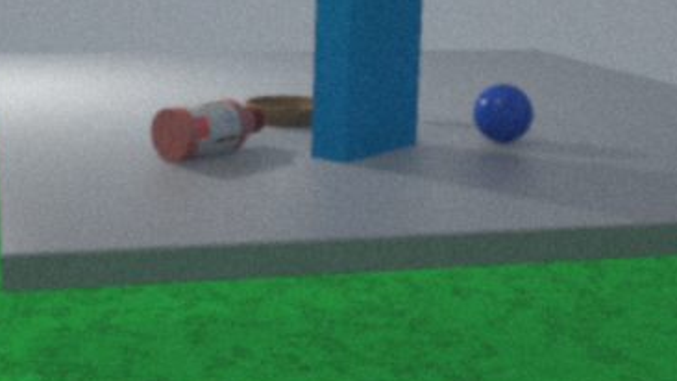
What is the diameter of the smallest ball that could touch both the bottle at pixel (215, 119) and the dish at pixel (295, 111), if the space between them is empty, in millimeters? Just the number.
90

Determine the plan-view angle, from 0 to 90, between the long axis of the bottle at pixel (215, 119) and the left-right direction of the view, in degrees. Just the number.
53

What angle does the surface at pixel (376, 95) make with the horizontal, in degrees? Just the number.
90

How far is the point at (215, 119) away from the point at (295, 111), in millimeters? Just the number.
194

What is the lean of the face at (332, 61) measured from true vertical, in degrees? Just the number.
0

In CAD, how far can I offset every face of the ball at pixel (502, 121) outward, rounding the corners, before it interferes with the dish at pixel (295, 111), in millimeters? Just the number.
175

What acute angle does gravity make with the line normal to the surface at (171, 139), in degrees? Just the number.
90

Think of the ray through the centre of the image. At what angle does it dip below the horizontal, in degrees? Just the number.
14

